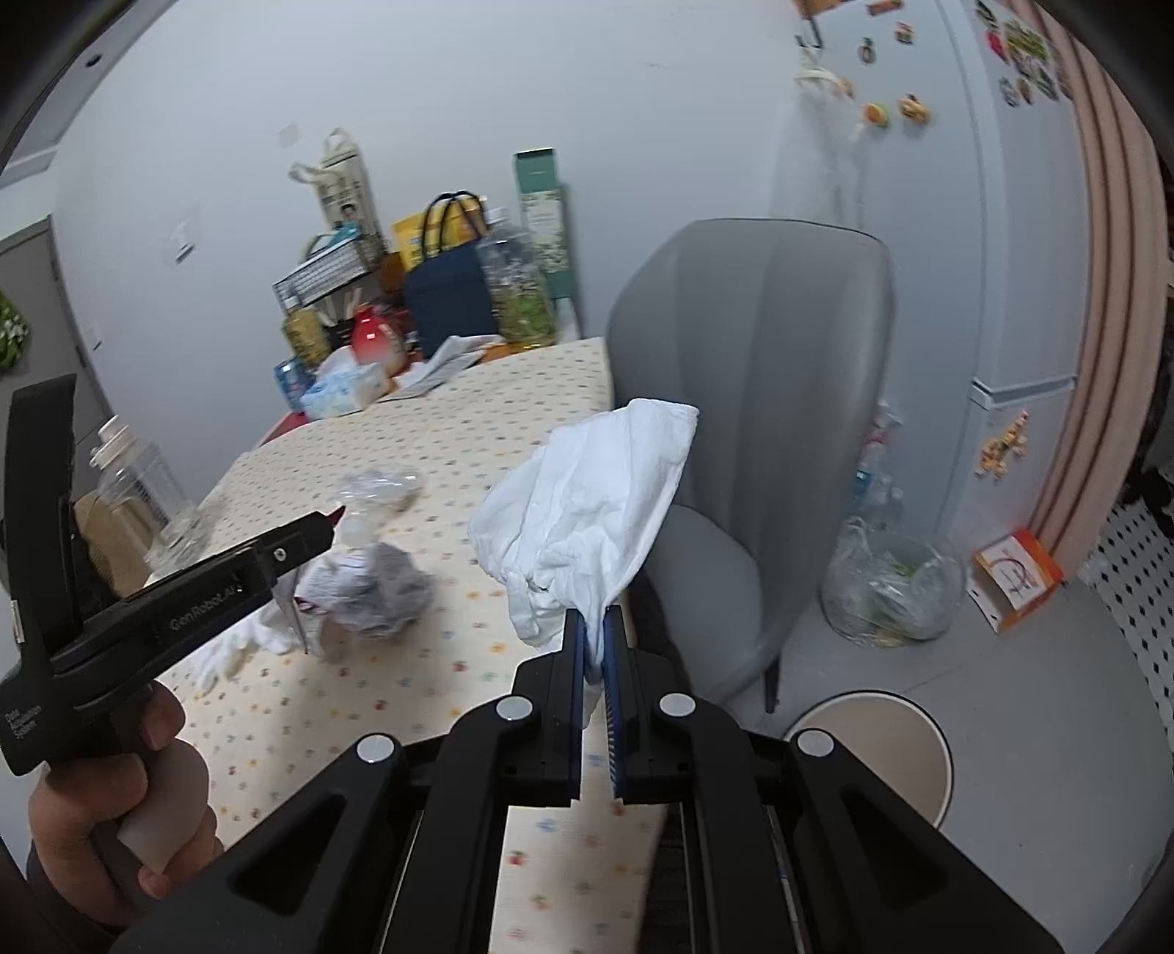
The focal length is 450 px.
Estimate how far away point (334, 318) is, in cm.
85.8
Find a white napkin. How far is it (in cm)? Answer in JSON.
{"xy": [564, 531], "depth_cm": 13.1}
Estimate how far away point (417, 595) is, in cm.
29.1
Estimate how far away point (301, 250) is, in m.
0.826
